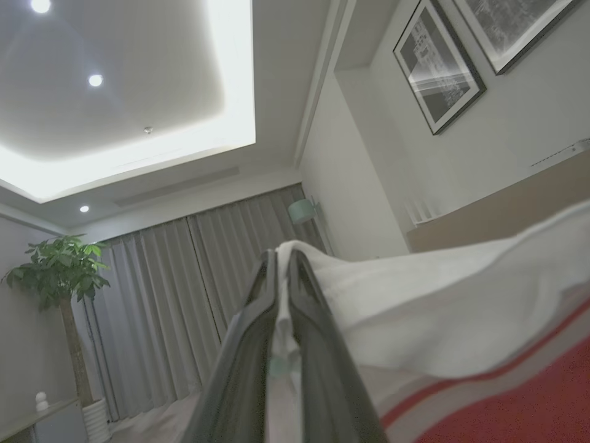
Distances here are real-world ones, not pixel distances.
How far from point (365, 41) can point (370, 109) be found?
1.384 feet

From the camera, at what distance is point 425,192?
2043 mm

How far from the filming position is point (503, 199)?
46.69 inches

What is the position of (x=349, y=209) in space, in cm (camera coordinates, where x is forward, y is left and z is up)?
(269.6, -47.8, 10.5)

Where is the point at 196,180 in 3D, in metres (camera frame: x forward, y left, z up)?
(3.508, 1.161, 0.481)

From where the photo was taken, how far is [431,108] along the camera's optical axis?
5.690ft

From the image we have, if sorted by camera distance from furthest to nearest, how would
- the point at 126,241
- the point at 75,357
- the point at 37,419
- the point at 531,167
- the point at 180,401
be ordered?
the point at 126,241, the point at 180,401, the point at 75,357, the point at 37,419, the point at 531,167

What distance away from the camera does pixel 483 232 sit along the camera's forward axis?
1.337 meters

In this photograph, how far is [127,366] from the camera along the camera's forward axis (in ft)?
10.391

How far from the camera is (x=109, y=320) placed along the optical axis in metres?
3.280

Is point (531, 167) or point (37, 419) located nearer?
point (531, 167)

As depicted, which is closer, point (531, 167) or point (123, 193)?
point (531, 167)

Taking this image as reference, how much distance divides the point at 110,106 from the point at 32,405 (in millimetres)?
2424

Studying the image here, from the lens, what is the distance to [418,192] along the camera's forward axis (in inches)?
80.03

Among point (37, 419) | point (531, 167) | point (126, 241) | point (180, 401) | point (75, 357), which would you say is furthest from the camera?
point (126, 241)

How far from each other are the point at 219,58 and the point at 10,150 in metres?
1.823

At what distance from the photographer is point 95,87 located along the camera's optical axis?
2.033 metres

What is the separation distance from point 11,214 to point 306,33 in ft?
9.821

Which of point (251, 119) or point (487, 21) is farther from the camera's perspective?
point (251, 119)

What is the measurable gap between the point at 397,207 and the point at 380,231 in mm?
286

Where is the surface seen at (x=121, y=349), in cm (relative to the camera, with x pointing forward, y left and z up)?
(320.8, 195.2, -144.7)

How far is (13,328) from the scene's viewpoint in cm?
221.7

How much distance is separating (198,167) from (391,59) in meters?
2.157
